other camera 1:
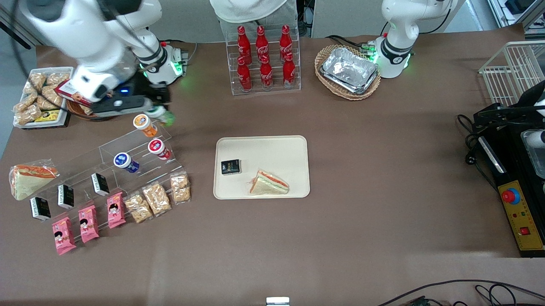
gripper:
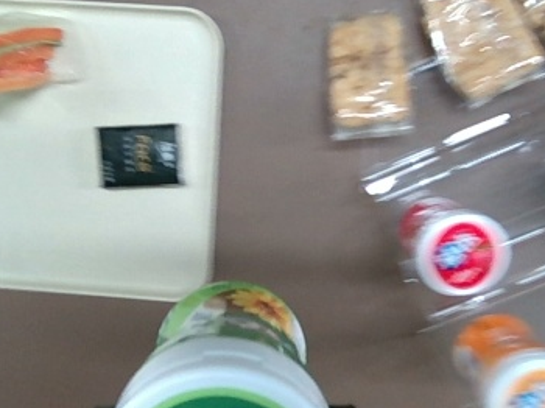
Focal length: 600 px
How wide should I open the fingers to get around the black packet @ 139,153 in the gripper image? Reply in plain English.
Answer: Side to side, the width of the black packet @ 139,153 in the gripper image is about 7.0 centimetres.
